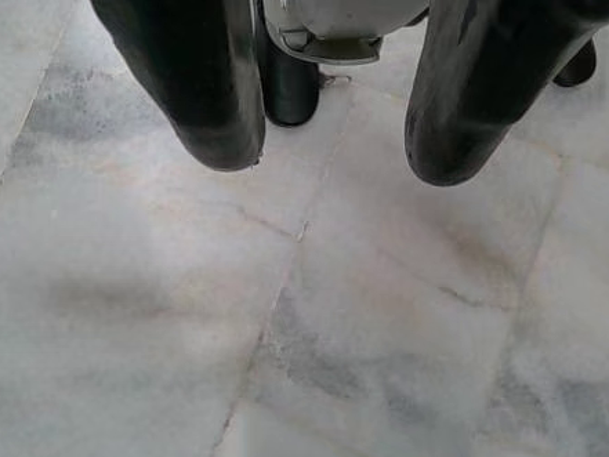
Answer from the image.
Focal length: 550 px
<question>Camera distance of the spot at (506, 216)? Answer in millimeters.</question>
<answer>I'd estimate 633 mm.</answer>
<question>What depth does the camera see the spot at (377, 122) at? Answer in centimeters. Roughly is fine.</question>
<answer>The spot at (377, 122) sits about 61 cm away.</answer>
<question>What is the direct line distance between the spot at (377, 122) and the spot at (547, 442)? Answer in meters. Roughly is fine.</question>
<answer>0.43 m</answer>
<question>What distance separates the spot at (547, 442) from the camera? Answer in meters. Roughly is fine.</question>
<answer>Around 0.65 m.</answer>
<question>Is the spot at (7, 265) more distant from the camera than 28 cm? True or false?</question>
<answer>true</answer>
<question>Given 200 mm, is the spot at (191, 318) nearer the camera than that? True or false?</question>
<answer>false</answer>
